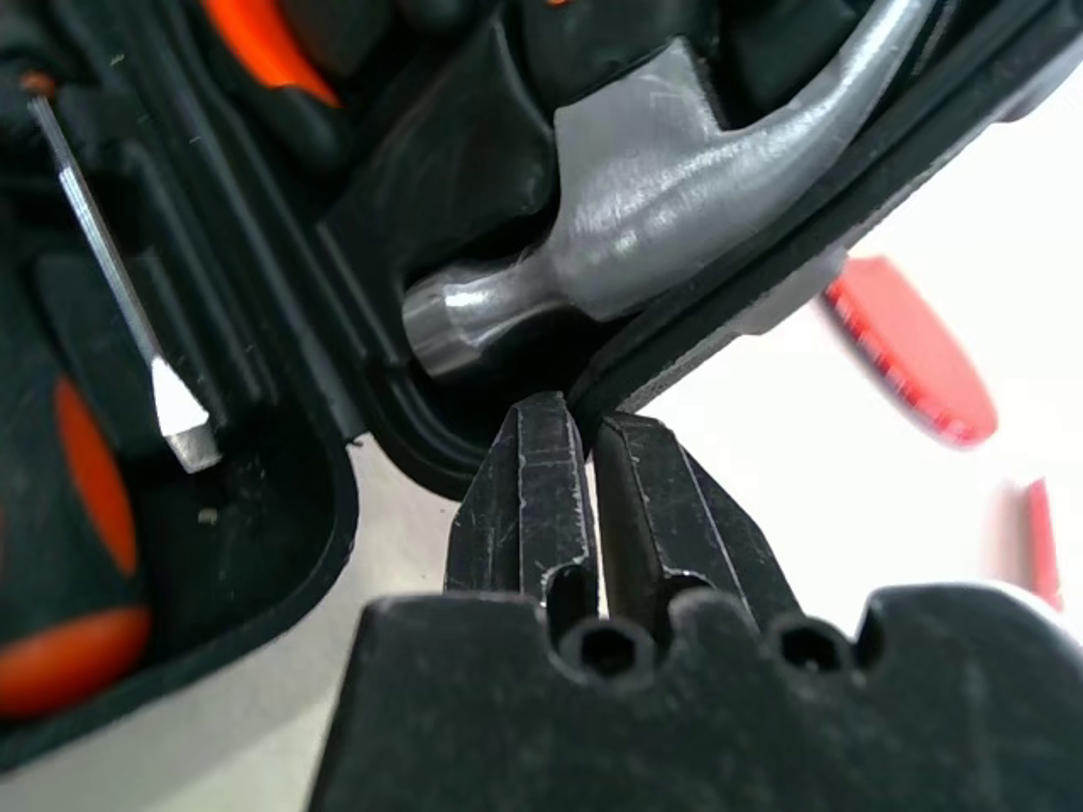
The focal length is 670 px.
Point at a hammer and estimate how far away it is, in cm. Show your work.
Location: (642, 256)
Opposite edges: (615, 80), (720, 256)
Apparent span = √((720 - 615)² + (256 - 80)²) = 205 px
Real span ≈ 3.3 cm
Distance = focal length · real span / apparent span = 670 · 3.3 / 205 = 10.8 cm
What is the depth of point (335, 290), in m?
0.14
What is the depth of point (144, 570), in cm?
11.0
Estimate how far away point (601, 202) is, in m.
0.11
